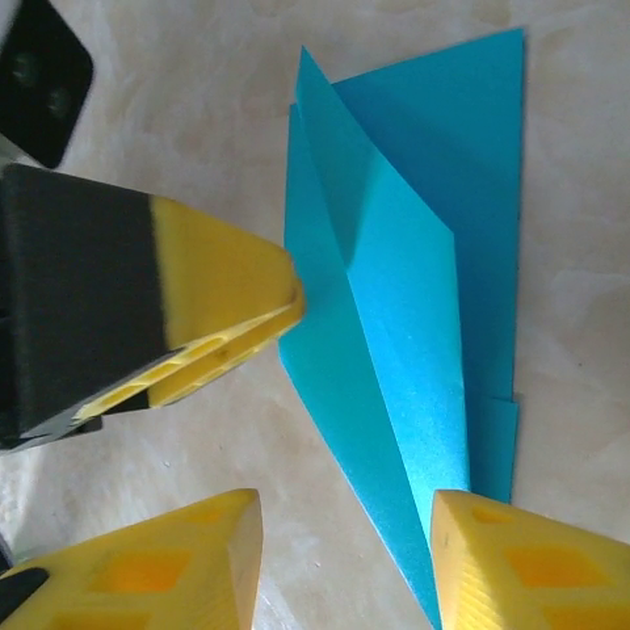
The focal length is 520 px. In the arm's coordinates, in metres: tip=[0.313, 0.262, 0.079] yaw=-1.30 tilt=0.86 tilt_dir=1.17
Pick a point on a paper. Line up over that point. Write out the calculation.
Paper: pixel (406, 156)
Where the gripper would land: (507, 454)
Error right in the picture ≈ -0.032 m
Error up in the picture ≈ 0.091 m
Picture right, in the arm's axes = (cos(yaw), sin(yaw)) = (cos(-1.30), sin(-1.30)) = (0.267, -0.964)
Picture up, in the arm's axes = (-sin(yaw), cos(yaw)) = (0.964, 0.267)
Move = error right × picture right + error up × picture up = -0.032 × (0.267, -0.964) + 0.091 × (0.964, 0.267) = (0.079, 0.055) m
New position = tip + move = (0.313, 0.262) + (0.079, 0.055) = (0.392, 0.317) m
Length of the move = √(0.079² + 0.055²) = 0.096 m
Lined up already (within 0.02 m)? 0.096 ≥ 0.02, so no
